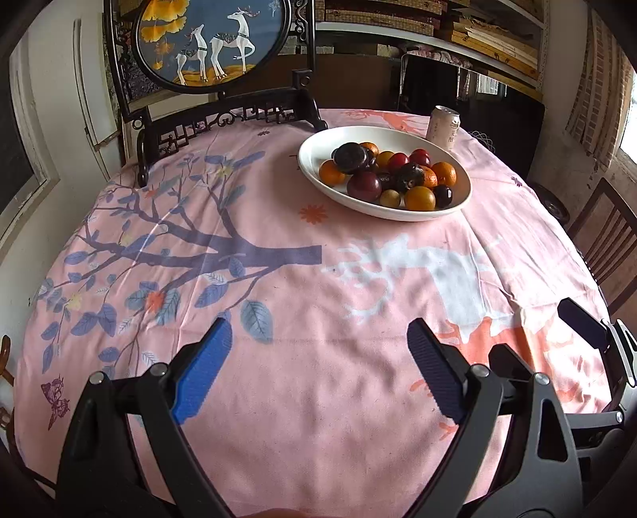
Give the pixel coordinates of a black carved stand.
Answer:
(211,40)

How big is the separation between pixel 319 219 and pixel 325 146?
0.543ft

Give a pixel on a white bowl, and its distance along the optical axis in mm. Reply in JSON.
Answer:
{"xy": [398, 138], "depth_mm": 402}

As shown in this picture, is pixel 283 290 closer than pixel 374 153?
Yes

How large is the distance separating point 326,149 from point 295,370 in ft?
1.07

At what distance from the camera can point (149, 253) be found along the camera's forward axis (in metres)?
0.25

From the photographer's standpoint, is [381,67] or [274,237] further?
[381,67]

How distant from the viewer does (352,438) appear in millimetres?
134

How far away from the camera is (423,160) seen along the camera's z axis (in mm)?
322

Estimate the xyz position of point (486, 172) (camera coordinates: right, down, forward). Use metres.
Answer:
(0.319, -0.152, 0.368)

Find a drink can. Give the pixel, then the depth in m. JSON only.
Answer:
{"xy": [444, 128], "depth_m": 0.400}

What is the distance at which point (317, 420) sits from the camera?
144 mm

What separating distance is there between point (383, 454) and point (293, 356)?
0.10m

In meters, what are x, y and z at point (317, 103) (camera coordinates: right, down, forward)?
(-0.003, -0.722, 1.030)

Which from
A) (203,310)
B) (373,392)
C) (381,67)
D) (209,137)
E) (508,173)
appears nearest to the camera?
(373,392)

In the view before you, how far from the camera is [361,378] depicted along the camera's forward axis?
0.17 m

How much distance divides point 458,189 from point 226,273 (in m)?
0.32

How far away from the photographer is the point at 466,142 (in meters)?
0.48

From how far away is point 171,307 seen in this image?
0.20 meters

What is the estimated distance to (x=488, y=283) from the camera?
22.1cm
